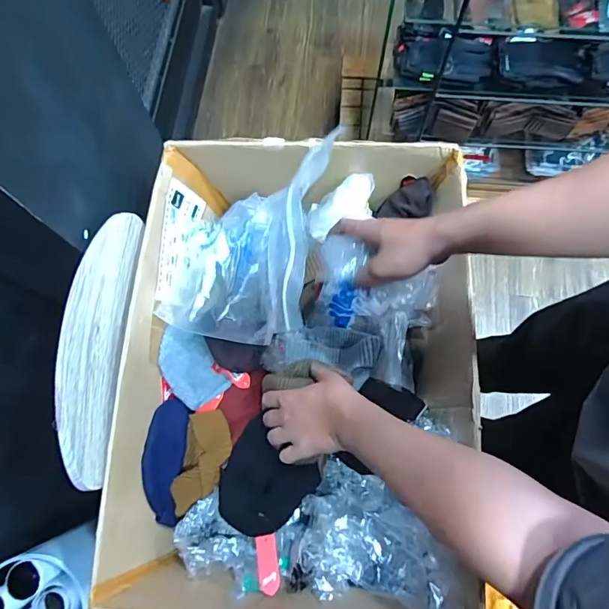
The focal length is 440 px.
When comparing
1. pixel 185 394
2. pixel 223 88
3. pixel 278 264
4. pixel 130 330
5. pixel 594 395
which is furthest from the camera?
pixel 223 88

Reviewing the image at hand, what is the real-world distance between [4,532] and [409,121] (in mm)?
1290

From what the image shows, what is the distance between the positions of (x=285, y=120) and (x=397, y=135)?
1.911ft

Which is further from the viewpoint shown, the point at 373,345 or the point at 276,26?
the point at 276,26

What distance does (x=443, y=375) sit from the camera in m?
0.72

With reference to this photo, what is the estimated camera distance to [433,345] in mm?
771

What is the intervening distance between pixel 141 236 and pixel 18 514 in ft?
1.93

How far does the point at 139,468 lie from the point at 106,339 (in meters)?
0.20

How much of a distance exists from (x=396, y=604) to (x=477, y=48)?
1186 mm

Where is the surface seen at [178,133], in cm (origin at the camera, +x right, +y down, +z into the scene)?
(-50.0, -67.8, 173.7)

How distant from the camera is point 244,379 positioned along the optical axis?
0.75m

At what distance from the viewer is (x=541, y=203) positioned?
416mm

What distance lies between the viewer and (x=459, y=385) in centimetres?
66.5

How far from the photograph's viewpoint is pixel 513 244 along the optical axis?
0.46m

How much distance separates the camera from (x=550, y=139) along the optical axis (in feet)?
4.16

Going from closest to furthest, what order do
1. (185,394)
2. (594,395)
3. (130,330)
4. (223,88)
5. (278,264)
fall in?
1. (594,395)
2. (278,264)
3. (130,330)
4. (185,394)
5. (223,88)

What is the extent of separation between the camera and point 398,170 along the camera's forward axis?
0.79 meters

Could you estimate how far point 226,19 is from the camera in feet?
6.07

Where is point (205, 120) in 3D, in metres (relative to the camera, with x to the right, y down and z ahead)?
(-0.407, -0.754, 1.799)

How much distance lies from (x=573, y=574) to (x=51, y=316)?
92.5 cm

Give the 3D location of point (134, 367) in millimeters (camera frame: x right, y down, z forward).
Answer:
(-262, 96, 676)

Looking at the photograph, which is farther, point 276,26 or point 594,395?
point 276,26

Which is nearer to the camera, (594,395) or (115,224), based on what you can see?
(594,395)
